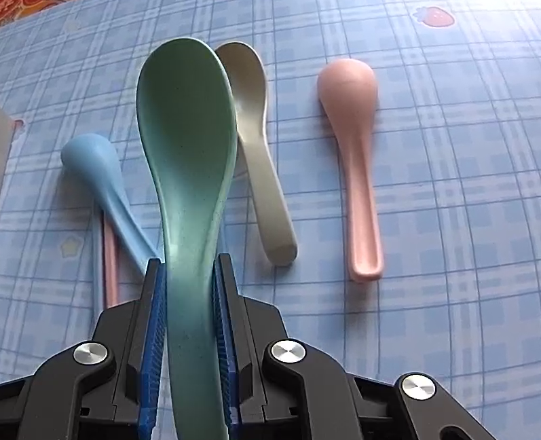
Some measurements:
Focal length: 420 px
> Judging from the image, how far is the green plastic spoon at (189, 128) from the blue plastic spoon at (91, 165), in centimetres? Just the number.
13.9
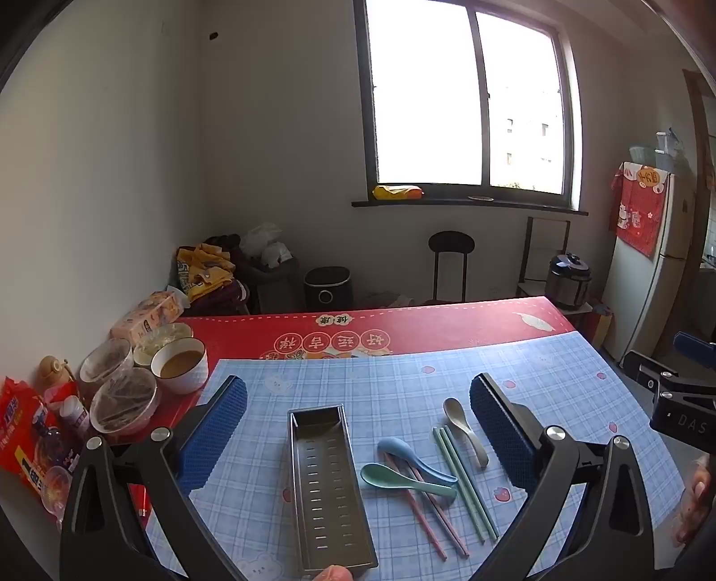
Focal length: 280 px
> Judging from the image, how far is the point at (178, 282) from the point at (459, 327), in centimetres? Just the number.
107.9
